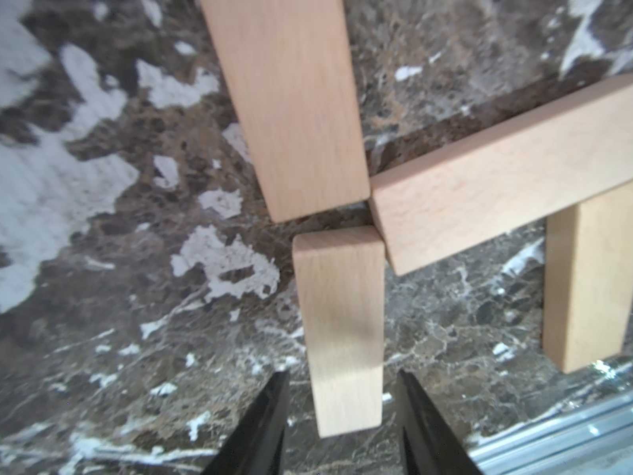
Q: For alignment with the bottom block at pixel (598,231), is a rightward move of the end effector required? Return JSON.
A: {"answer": true}
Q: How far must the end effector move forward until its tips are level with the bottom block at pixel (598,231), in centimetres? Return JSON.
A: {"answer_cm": 2.2}
